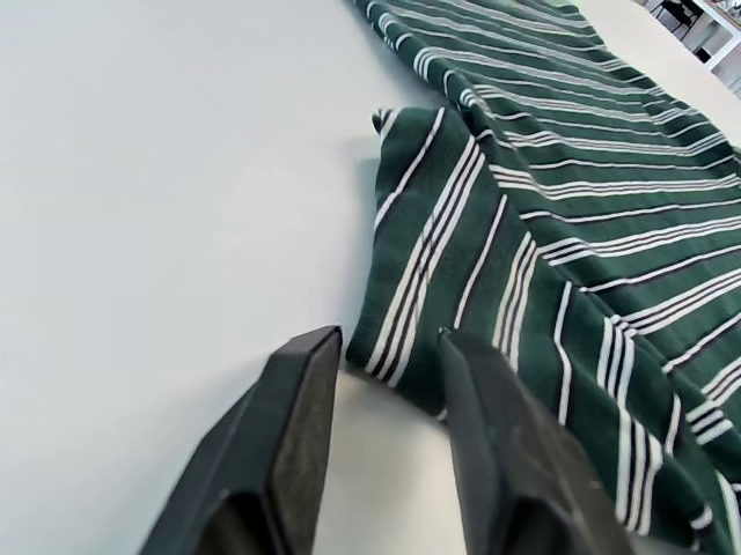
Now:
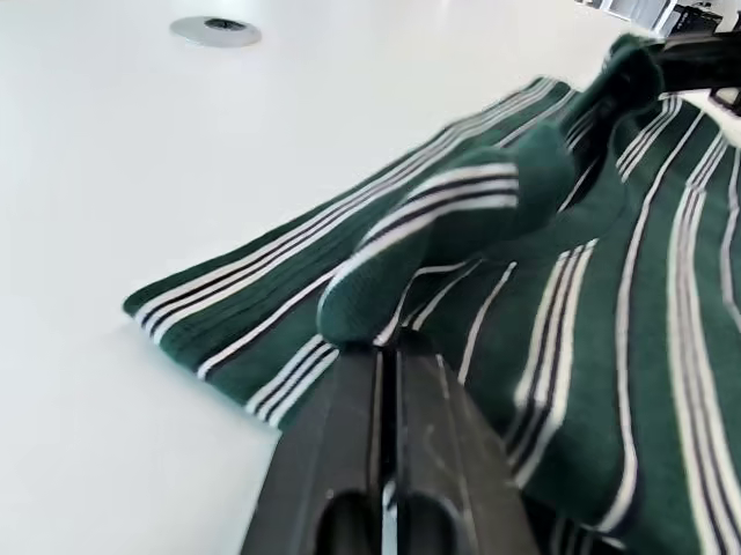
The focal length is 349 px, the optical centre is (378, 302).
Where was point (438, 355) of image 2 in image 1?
on the gripper
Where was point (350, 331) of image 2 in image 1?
moved
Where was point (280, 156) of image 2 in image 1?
out of view
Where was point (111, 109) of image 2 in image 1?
out of view
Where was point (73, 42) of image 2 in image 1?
out of view
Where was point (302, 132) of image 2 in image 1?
out of view
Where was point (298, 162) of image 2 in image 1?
out of view
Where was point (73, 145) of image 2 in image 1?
out of view
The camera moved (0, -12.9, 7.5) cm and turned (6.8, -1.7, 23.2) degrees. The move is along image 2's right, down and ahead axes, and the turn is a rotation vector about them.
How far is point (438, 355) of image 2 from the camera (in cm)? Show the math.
Same point in image 1: it moves with the camera, so can't triangulate
Depth ≈ 7.1 cm
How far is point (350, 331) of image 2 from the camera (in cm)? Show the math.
Same point in image 1: it moved, so can't triangulate
Depth ≈ 7.5 cm
